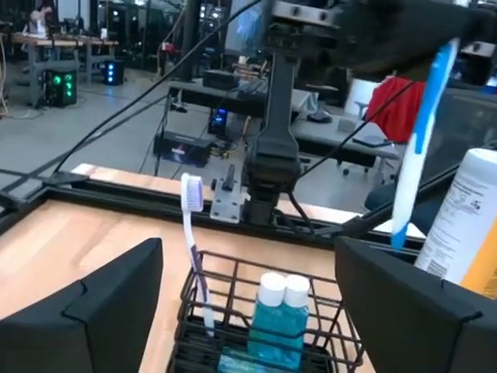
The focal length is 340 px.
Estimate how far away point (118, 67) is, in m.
5.42
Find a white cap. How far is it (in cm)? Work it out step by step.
Pixel: (272, 281)
Opposite edges: (268, 306), (274, 272)
Apparent span = sqrt((274 - 268)**2 + (306 - 272)**2) = 35 px
Real span ~ 3.0 cm
Distance = focal length * real span / apparent span = 340 * 3.0 / 35 = 29.1 cm
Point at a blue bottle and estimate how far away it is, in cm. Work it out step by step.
Pixel: (296, 295)
Opposite edges: (282, 321), (307, 323)
Apparent span = sqrt((307 - 282)**2 + (323 - 321)**2) = 25 px
Real span ~ 2.2 cm
Distance = focal length * real span / apparent span = 340 * 2.2 / 25 = 29.9 cm
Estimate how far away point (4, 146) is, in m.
3.04
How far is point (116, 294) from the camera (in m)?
0.07
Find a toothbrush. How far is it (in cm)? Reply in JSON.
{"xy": [189, 181], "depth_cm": 25.7}
